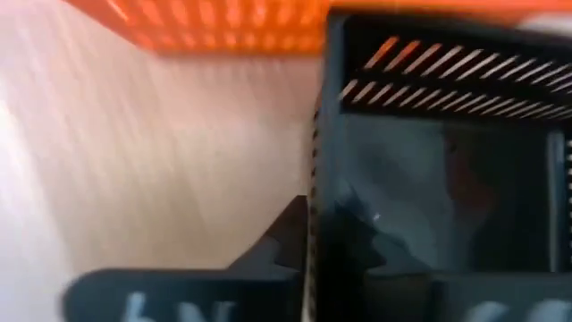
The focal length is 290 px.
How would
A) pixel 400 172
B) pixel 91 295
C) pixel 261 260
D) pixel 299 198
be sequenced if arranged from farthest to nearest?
pixel 400 172 > pixel 299 198 > pixel 261 260 > pixel 91 295

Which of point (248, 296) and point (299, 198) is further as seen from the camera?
point (299, 198)

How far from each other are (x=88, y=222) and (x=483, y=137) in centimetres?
18.4

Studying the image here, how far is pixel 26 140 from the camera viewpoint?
0.342ft

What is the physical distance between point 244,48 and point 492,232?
0.493ft

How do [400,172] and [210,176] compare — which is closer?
[210,176]

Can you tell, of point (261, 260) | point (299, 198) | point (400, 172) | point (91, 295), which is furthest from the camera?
point (400, 172)

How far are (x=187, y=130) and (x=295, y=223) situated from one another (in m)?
0.063

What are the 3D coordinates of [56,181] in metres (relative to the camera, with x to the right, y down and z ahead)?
(-0.084, 0.007, 0.105)

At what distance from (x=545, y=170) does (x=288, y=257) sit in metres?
0.169

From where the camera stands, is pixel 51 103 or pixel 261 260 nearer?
pixel 261 260

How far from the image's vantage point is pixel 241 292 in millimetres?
34

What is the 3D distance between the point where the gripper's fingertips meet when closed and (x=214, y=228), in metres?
0.040

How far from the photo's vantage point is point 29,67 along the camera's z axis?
10.6cm

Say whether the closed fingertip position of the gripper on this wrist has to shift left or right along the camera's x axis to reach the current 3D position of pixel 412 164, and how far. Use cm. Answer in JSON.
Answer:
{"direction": "right", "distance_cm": 5.2}

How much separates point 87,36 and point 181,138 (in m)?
0.053

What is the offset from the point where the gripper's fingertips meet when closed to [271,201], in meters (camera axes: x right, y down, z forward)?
(-0.016, -0.002, 0.012)

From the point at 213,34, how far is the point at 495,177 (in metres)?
0.152

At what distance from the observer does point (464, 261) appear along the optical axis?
0.142m

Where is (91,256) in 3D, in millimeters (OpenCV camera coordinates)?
(-71, 35, 106)

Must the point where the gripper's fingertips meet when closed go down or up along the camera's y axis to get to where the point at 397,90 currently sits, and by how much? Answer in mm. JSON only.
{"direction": "up", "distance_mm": 47}

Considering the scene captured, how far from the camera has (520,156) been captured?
5.99 inches

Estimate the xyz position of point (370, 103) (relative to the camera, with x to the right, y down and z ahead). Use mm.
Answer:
(38, -26, 128)

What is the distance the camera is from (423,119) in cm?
14.3

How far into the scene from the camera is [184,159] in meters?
0.115

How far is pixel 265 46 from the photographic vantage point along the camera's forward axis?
0.116 meters

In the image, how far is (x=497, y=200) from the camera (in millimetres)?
148
